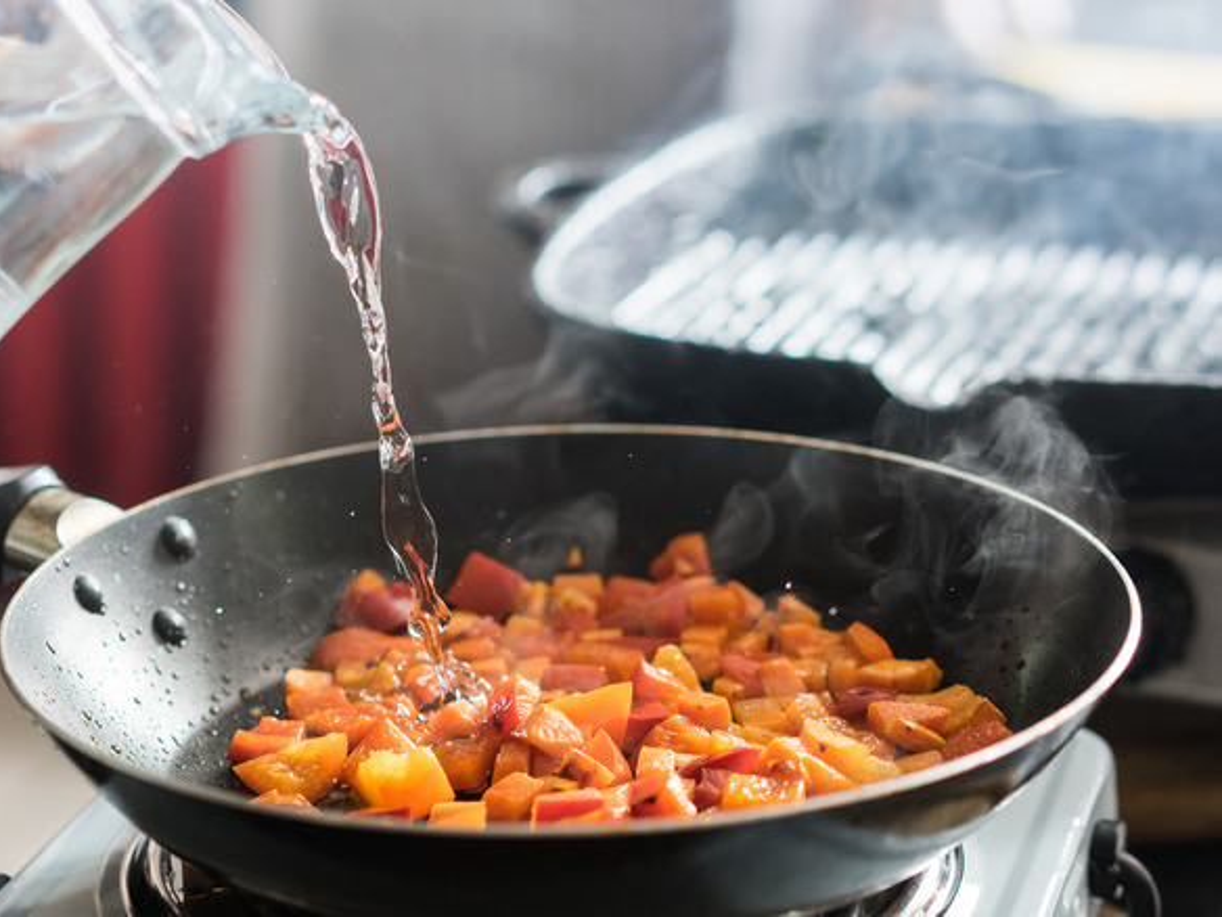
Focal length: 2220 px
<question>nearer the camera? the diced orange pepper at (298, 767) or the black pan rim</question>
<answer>the black pan rim</answer>
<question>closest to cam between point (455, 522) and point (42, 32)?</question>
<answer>point (42, 32)</answer>
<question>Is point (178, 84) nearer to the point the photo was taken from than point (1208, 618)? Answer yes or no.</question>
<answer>yes</answer>
